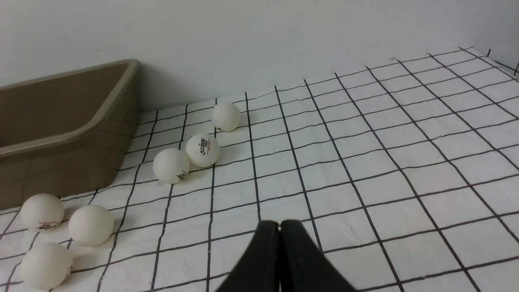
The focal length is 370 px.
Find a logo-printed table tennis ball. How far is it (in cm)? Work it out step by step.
Location: (42, 212)
Opposite edges: (41, 193), (41, 230)
Span in the image = 230 - 193 = 37 px
Actual span: about 3.9 cm
Depth = focal length * actual span / span in the image = 370 * 3.9 / 37 = 39.0 cm
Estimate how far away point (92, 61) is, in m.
0.551
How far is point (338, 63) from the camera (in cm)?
56.7
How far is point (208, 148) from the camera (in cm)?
41.2
